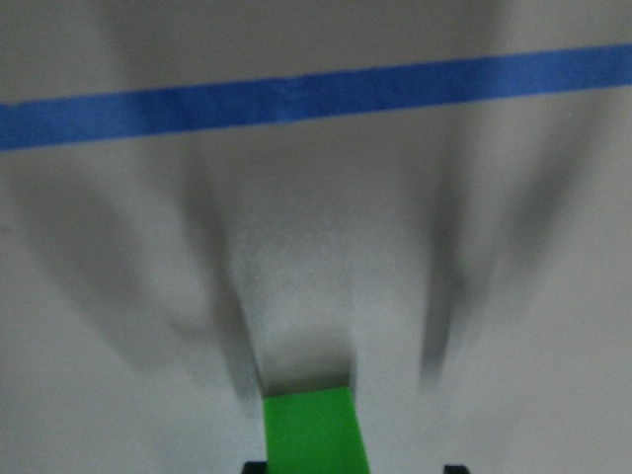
Range to the surface at (251, 342)? Say it as you would aloud. One hundred forty-four millimetres
In this image, which is closer: the surface at (138, 401) or the surface at (611, 21)? The surface at (611, 21)
The surface at (273, 405) or the surface at (580, 87): which one is farther away from the camera? The surface at (273, 405)
Distance of the surface at (165, 174) from the lens? Say it as you would aloud. One hundred seven millimetres
From where this photo was taken, how far away is the surface at (306, 190)? Say it as you would aloud. One hundred fifteen millimetres
how far is it the surface at (611, 21) to the surface at (138, 401)
Say it as you would aloud. One hundred seventy millimetres
Estimate, in the real 3D scene, the distance from the surface at (580, 87) to the surface at (165, 174). Say it as you would aloud. One hundred one millimetres
Tell me the distance between the surface at (273, 405) and the surface at (251, 342). Say it as you would aloud. Thirty millimetres
